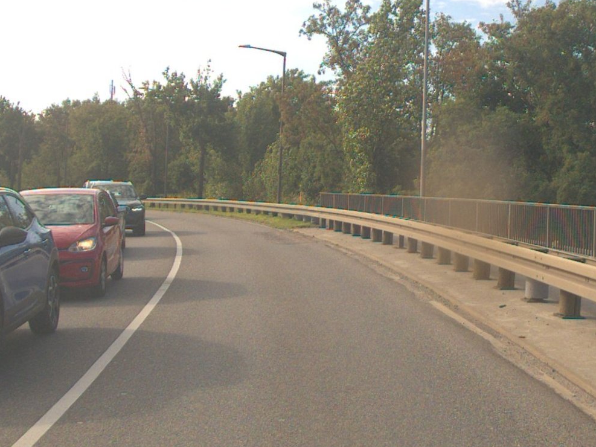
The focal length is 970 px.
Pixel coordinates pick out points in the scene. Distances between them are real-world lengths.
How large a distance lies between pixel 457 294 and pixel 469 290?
31cm

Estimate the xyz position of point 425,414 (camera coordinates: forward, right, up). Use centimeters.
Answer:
(658, 86, -122)

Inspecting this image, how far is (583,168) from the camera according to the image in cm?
2948

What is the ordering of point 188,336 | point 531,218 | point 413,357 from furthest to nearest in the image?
point 531,218, point 188,336, point 413,357

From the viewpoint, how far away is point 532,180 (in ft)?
97.8

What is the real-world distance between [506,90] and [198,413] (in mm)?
32653

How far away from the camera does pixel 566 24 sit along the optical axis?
3067cm

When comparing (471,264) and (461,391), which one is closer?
(461,391)

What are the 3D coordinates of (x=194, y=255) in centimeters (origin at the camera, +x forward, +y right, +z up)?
(2071, -216, -63)

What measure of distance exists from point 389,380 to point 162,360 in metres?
2.20

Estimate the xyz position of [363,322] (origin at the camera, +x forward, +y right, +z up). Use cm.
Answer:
(1061, 71, -102)

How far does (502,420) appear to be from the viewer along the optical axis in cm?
632

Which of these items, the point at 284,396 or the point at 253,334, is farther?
the point at 253,334

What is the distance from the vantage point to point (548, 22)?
31.6 m

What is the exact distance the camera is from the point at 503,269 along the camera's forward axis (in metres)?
12.8

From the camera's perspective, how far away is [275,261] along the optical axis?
61.3 ft

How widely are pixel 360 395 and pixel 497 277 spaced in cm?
753

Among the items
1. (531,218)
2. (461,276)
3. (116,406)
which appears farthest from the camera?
(531,218)

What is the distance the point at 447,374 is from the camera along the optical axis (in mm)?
7791

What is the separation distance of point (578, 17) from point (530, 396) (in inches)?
1054

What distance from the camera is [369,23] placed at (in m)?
44.3

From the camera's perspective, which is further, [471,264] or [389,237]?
[389,237]

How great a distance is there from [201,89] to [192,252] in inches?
1542
